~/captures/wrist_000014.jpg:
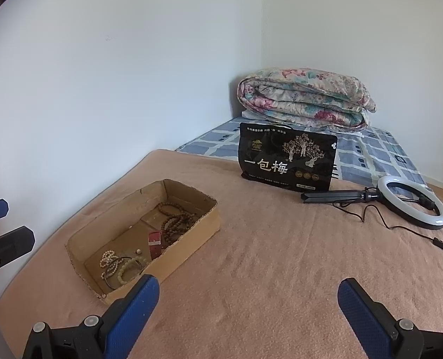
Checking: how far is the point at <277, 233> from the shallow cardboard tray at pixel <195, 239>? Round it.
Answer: 6 inches
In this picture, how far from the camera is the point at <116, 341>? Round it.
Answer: 2 inches
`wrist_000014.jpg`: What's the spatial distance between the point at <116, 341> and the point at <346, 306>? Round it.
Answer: 4 inches
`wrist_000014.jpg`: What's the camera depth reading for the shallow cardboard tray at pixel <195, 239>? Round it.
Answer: 14 inches
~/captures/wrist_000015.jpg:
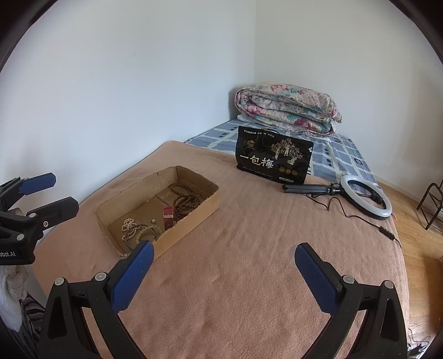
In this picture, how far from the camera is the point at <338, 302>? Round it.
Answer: 2 inches
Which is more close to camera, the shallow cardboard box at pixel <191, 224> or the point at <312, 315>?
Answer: The point at <312, 315>
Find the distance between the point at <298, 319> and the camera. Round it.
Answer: 8 inches
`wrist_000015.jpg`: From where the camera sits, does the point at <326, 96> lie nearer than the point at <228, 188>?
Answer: No
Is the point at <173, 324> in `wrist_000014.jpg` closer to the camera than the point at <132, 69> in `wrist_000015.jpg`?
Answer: Yes
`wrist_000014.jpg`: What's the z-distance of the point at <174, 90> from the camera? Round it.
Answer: 31 inches
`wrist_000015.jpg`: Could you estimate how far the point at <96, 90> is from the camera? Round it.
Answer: 13 inches
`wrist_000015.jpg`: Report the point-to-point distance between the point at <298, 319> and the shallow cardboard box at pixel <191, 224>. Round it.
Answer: 11 inches
